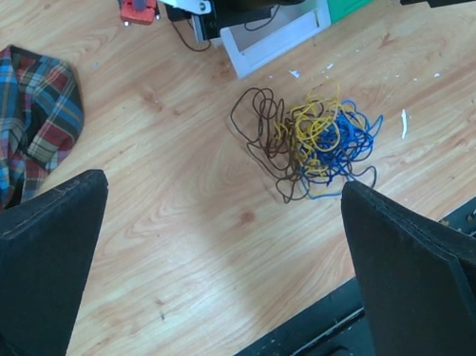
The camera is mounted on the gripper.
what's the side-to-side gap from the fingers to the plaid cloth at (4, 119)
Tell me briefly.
22.5 cm to the left, roughly.

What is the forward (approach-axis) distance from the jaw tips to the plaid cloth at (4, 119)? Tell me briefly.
Looks like 19.0 cm.

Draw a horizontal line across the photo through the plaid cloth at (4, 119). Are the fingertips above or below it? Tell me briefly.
In the photo, the fingertips are below the plaid cloth at (4, 119).

